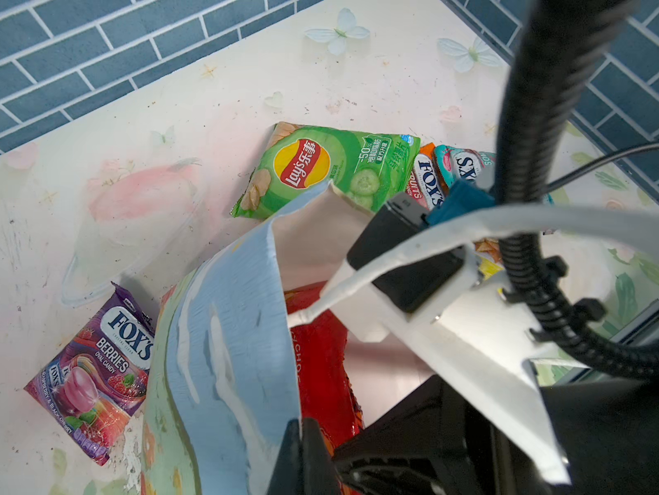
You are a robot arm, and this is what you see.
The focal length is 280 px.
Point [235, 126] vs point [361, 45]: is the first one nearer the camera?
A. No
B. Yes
B
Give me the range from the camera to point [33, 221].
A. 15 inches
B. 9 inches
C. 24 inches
A
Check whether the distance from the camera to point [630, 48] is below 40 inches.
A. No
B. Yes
B
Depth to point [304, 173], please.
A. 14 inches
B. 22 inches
A
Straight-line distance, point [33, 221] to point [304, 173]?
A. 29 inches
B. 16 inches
B
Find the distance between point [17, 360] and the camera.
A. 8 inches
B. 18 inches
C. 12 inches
C
